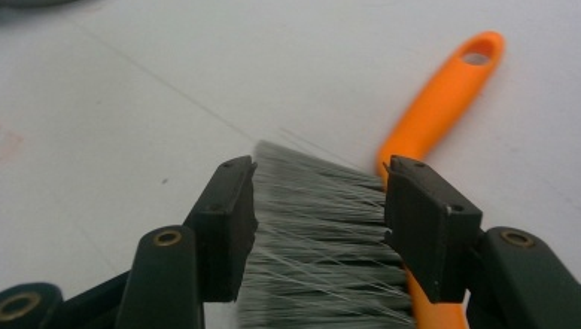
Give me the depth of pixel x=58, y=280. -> Approx. 15.0 centimeters
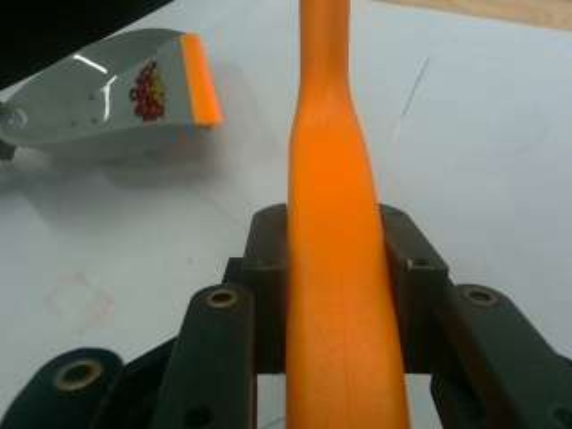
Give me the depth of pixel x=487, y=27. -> Approx. 34.0 centimeters
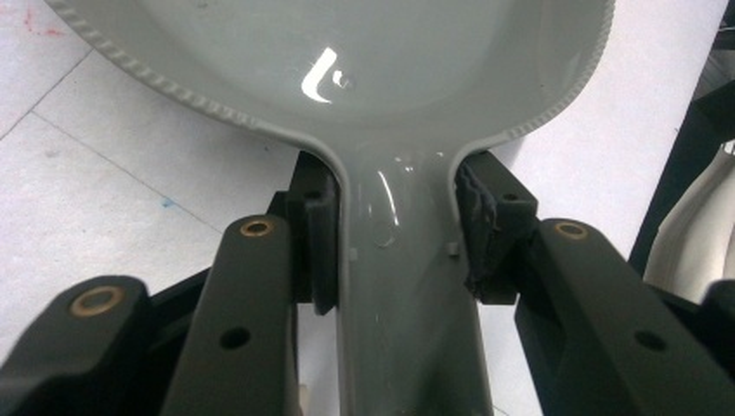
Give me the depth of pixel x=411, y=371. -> Approx. 8.0 centimeters
